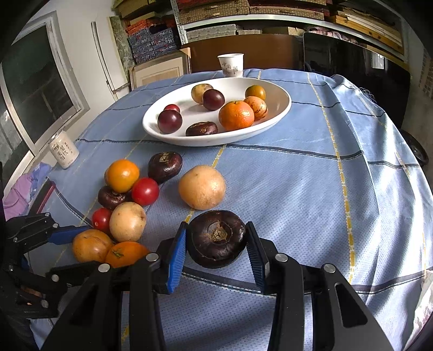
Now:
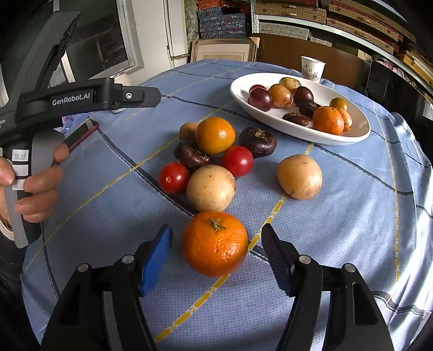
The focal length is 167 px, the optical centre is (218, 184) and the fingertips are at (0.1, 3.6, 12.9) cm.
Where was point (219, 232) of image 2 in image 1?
[120, 260]
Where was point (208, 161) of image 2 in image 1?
[124, 199]
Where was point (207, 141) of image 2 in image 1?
[115, 184]
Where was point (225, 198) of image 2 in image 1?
[134, 228]
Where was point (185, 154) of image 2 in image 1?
[104, 199]
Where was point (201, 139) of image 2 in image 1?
[111, 183]
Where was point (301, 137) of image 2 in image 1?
[207, 145]
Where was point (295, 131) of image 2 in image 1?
[197, 142]
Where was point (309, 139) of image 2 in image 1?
[216, 143]
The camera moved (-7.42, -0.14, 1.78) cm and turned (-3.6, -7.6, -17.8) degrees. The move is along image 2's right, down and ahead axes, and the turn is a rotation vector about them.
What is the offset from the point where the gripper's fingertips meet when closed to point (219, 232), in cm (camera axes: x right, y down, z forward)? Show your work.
Match in image 1: (120, 260)
Lens distortion: too large to triangulate
Depth ≈ 9.7 cm
Right of the camera = (x − centre x) × depth / focal length = (219 − 218) × 9.7 / 167 = 0.1 cm
Down from the camera = (y − centre y) × depth / focal length = (232 − 184) × 9.7 / 167 = 2.8 cm
From the fingertips = (right, down, depth) − fingertips = (0.1, 2.8, 9.7) − (0.1, 3.6, 12.9) = (0.0, -0.8, -3.2) cm
Is that point where the fingertips would close? maybe
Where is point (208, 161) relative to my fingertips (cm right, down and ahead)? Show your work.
Match in image 1: (124, 199)
Lens distortion: too large to triangulate
Depth ≈ 16.4 cm
Right of the camera = (x − centre x) × depth / focal length = (208 − 218) × 16.4 / 167 = -1.0 cm
Down from the camera = (y − centre y) × depth / focal length = (161 − 184) × 16.4 / 167 = -2.3 cm
From the fingertips = (right, down, depth) − fingertips = (-1.0, -2.3, 16.4) − (0.1, 3.6, 12.9) = (-1.1, -5.9, 3.5) cm
Is that point where the fingertips would close? no
